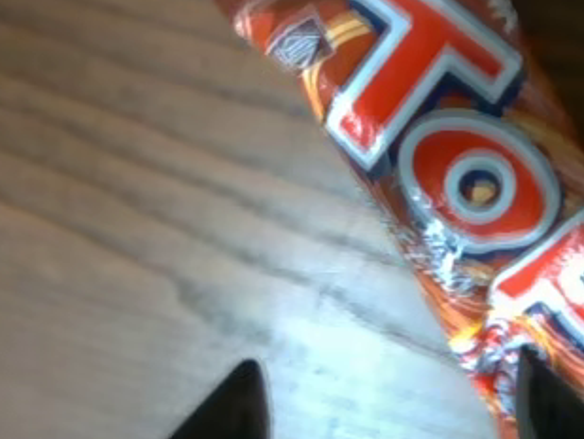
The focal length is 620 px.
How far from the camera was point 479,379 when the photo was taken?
0.126 m

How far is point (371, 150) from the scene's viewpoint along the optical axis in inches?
4.31

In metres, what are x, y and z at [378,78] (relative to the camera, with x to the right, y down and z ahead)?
(0.016, -0.025, 0.106)

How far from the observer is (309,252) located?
0.153m

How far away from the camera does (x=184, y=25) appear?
14.7 cm

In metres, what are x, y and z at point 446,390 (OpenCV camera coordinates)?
(0.039, 0.043, 0.152)

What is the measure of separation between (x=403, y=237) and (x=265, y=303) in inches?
2.24

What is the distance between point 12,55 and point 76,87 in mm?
19

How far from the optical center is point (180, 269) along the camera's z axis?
16.7cm

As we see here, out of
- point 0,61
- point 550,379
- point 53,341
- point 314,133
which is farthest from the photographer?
point 53,341

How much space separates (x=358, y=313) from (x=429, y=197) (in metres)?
0.053

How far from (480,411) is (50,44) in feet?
0.464

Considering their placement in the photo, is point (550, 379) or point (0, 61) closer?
point (550, 379)

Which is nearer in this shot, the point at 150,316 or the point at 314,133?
the point at 314,133

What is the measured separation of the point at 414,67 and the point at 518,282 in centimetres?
4.4

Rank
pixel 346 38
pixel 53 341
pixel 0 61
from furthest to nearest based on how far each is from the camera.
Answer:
pixel 53 341
pixel 0 61
pixel 346 38

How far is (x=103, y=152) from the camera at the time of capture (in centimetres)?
16.4

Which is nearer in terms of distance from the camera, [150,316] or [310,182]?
[310,182]

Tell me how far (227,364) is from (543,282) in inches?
3.63

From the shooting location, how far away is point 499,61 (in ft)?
0.342

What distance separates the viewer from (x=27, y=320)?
190mm

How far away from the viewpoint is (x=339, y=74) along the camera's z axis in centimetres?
10.8

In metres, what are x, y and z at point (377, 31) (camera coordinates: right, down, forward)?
(0.015, -0.033, 0.106)
